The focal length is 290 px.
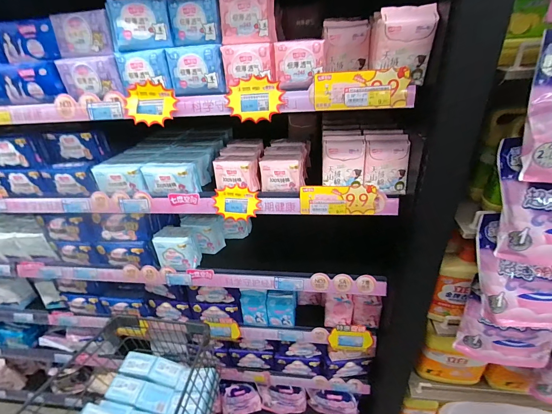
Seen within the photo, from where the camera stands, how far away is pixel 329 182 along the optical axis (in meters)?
0.715

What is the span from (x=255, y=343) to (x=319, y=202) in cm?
64.8

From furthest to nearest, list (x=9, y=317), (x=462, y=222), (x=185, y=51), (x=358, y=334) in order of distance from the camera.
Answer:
(x=9, y=317) > (x=358, y=334) > (x=462, y=222) > (x=185, y=51)

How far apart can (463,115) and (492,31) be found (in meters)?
0.131

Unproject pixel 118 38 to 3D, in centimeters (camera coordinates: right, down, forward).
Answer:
(-32.9, -35.1, 60.4)

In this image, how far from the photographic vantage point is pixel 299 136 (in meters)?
1.011

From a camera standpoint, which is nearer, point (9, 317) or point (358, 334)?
point (358, 334)

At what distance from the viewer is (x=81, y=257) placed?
93.4 centimetres

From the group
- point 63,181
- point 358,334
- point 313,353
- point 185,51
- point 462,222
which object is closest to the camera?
point 185,51

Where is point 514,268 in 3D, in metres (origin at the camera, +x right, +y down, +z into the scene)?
(0.493, 0.127, 0.600)

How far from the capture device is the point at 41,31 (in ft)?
2.155

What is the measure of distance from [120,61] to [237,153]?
0.329 meters

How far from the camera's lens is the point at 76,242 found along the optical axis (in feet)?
2.966

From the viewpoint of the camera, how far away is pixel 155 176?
2.429 feet

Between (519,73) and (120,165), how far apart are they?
87.1 cm

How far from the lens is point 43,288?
1120 mm

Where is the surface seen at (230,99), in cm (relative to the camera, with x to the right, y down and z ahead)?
(-9.7, -22.8, 61.8)

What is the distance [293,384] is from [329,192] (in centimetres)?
84.7

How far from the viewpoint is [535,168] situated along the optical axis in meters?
0.485

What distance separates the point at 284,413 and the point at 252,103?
49.90 inches

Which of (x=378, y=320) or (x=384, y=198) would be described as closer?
(x=384, y=198)

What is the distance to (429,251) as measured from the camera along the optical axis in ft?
2.345

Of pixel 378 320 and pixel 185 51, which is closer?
pixel 185 51
